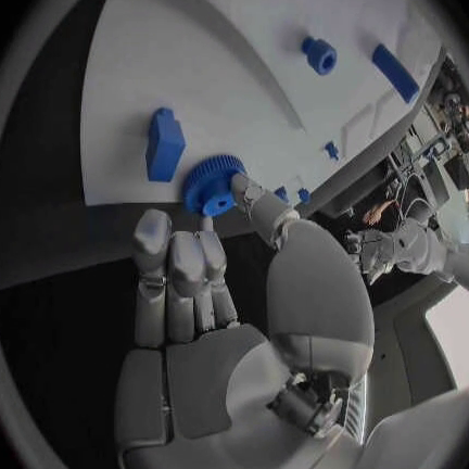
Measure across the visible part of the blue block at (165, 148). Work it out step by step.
True size ≈ 3.1 cm
Edges: (161, 181), (170, 110)
Size in the image = sqrt((170 - 161)^2 + (181 - 110)^2) = 72 px
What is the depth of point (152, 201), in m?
0.112
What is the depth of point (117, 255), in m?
0.159
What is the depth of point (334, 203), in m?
1.287
